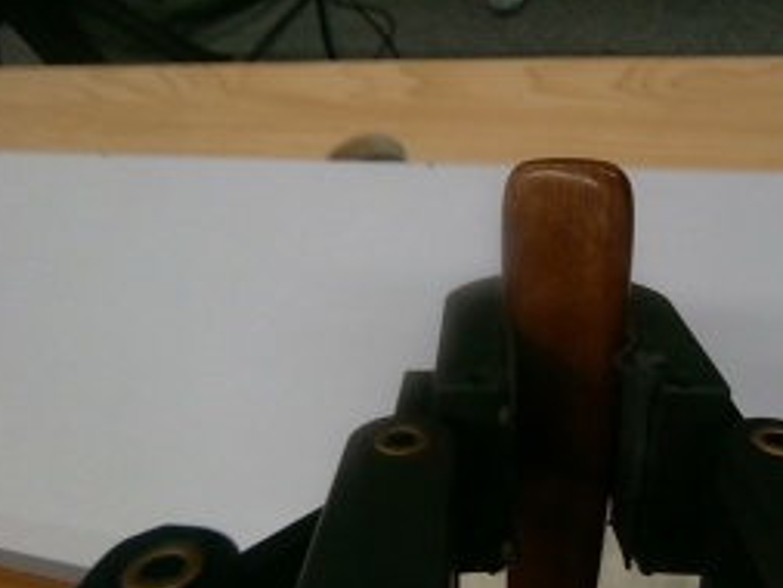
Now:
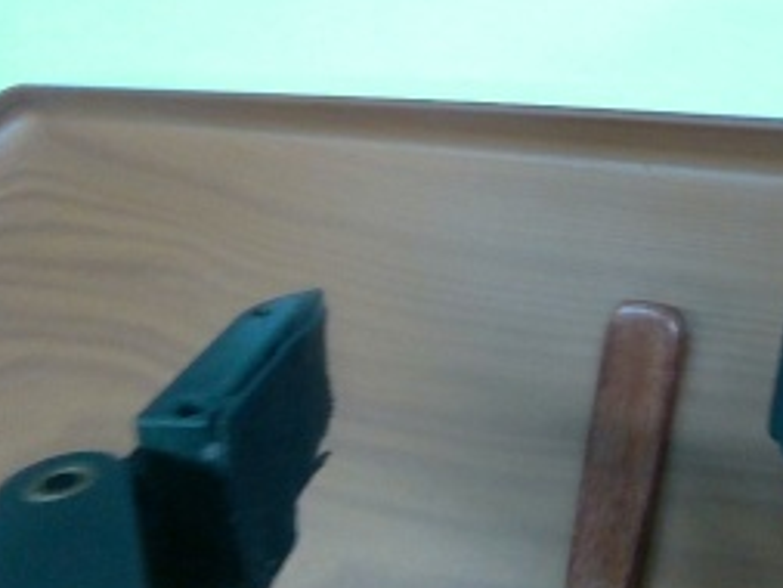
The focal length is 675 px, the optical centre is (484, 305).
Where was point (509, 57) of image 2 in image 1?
[3, 491]
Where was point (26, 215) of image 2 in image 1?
out of view
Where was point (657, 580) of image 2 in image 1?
out of view
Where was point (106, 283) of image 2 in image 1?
out of view
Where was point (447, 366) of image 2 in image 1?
out of view
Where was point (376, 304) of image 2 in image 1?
out of view
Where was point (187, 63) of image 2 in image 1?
out of view
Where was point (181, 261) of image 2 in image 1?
out of view
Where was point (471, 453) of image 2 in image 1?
out of view
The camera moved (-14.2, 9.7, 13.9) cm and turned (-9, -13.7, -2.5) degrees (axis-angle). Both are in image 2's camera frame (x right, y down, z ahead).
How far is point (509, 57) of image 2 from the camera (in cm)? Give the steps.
Match in image 1: (3, 491)
Lens distortion: small
Without the rotation = (3, 491) rotated by (9, 13.7, 2.5) degrees = (219, 350)
Disparity in y = 350 − 57 = 293 px
Pixels from centre = 350 − 305 = 45 px
Depth = (focal length × move down − pixels from centre × move ahead) ÷ disparity = (675 × 9.7 − 45 × 13.9) ÷ 293 = (6547.5 − 625.5) ÷ 293 = 5922 ÷ 293 = 20.2 cm
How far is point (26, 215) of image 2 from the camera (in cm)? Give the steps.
Match in image 1: out of view, so can't triangulate
Depth ≈ 25.7 cm
